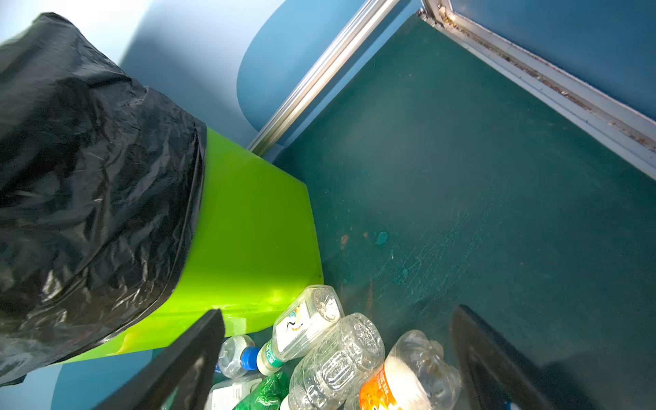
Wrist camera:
the bin at pixel 248,231 distance along gripper axis: 0.185 m
the bin at pixel 248,231 horizontal side vs hand: Left
